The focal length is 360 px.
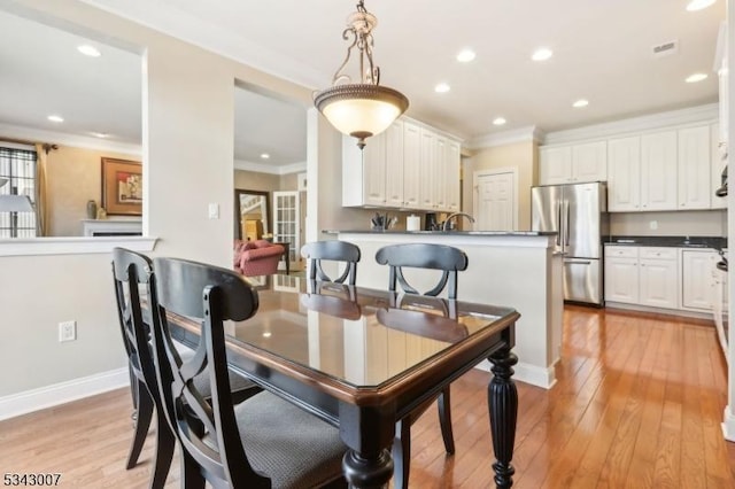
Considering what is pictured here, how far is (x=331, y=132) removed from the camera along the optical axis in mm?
3867

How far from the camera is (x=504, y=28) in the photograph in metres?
2.81

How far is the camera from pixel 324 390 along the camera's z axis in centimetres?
79

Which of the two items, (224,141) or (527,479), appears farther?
(224,141)

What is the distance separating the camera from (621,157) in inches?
196

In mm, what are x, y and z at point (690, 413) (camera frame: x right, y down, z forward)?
(1861, 975, 2074)

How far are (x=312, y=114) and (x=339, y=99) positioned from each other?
2.13m

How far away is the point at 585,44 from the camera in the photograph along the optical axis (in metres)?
3.04

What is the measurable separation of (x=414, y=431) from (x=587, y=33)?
324 cm

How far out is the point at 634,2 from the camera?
2.53 meters

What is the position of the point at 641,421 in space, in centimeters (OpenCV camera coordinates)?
(152, 98, 200)

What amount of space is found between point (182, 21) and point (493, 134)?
15.3 ft

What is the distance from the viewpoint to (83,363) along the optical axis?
2320 millimetres

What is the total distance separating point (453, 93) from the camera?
4.15 meters

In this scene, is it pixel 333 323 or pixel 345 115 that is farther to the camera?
pixel 345 115

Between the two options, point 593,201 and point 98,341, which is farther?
point 593,201

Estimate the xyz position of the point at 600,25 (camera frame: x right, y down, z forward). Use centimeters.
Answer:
(180, -169, 279)

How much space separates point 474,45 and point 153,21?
2.47 m

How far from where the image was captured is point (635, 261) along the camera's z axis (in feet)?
15.4

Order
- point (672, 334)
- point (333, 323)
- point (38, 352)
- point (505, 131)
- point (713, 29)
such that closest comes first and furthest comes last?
point (333, 323) < point (38, 352) < point (713, 29) < point (672, 334) < point (505, 131)

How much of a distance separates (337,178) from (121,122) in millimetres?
3762

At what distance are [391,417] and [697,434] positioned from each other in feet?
6.81

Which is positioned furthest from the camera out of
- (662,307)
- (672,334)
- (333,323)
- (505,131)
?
(505,131)
